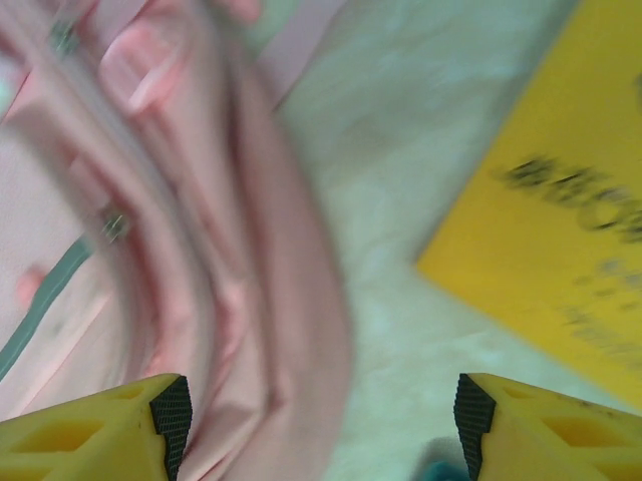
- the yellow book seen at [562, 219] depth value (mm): 147
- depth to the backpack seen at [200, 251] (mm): 171
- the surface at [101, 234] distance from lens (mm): 160
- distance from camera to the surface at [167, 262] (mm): 166
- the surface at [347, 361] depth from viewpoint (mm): 182
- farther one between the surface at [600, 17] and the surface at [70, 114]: surface at [70, 114]
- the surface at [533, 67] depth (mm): 165
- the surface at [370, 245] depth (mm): 182
